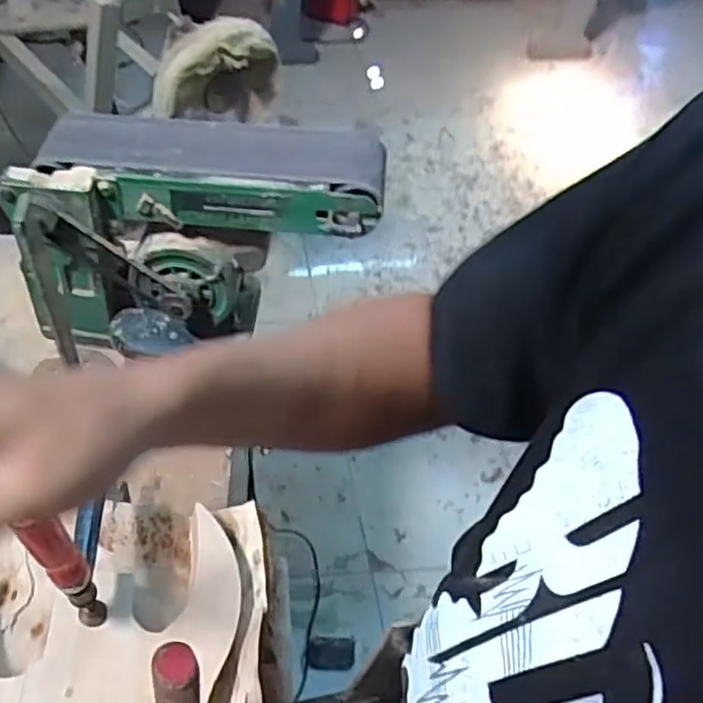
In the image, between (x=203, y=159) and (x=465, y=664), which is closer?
(x=465, y=664)

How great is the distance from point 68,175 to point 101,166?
39 mm

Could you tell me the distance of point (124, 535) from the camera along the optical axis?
594 mm

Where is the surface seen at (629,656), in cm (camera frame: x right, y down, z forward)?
(8.9, 10.2, 23.1)

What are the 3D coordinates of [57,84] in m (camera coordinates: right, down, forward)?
(-0.660, -0.586, 1.466)

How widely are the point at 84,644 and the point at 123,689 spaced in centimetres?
4.9

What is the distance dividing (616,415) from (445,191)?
7.904 ft

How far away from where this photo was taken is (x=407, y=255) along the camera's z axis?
2271mm

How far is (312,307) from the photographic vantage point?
200.5 cm

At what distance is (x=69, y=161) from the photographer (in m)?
0.75

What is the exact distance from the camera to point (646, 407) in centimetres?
25.5

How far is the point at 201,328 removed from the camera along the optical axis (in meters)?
0.89

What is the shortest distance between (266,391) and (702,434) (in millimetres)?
184

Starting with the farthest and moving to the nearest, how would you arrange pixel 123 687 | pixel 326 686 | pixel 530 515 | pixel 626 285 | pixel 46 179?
pixel 326 686, pixel 46 179, pixel 123 687, pixel 530 515, pixel 626 285

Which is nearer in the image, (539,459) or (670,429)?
(670,429)

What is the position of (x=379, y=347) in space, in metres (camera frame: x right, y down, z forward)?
(0.012, 0.000, 0.408)

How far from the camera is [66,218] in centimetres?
73.8

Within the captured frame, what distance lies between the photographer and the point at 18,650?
50.7cm

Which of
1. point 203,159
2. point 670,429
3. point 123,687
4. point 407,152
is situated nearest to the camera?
point 670,429

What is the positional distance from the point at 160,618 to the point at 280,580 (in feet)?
0.41

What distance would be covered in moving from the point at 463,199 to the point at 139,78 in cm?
136.5

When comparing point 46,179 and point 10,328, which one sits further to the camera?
point 10,328

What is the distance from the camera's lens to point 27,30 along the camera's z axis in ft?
5.39
